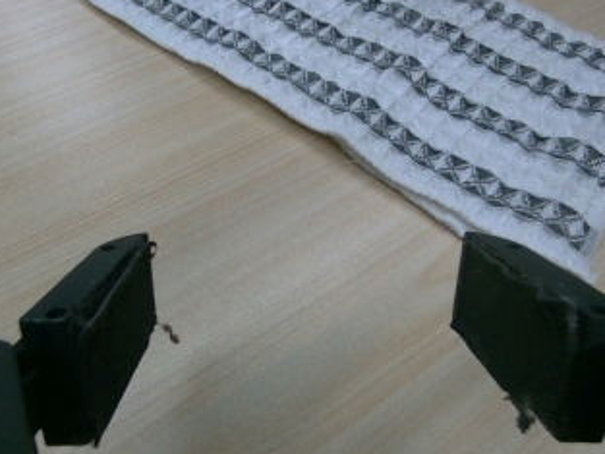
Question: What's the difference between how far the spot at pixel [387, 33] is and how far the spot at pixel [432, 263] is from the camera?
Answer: approx. 61 mm

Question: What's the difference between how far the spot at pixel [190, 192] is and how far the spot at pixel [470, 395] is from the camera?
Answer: approx. 30 mm

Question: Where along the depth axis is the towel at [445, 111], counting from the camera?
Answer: approx. 185 mm

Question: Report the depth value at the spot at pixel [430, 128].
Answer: approx. 179 mm

